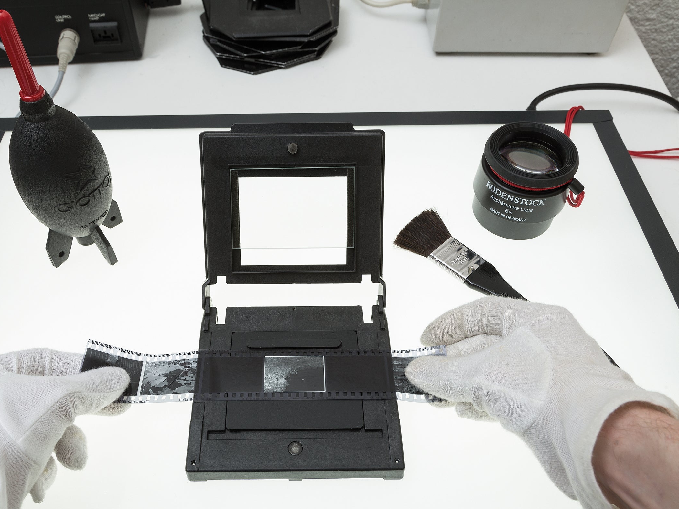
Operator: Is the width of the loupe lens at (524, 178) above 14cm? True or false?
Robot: False
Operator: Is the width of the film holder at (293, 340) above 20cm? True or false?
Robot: False
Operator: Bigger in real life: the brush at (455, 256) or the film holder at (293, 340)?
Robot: The film holder
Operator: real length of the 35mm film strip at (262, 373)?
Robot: 21.3cm
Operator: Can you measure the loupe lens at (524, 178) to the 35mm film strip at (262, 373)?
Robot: 20.5cm
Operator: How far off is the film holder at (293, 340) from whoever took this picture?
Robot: 42.5cm
